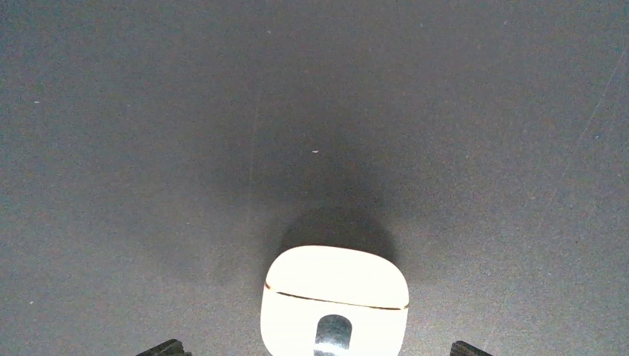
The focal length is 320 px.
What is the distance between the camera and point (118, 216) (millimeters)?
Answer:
131 millimetres.
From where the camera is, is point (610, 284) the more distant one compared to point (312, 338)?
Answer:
Yes.
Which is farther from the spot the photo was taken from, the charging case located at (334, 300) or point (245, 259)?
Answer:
Point (245, 259).
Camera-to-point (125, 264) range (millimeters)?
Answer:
132 millimetres.
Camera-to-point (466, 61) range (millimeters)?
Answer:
125 millimetres.
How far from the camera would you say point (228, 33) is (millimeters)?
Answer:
126 millimetres.
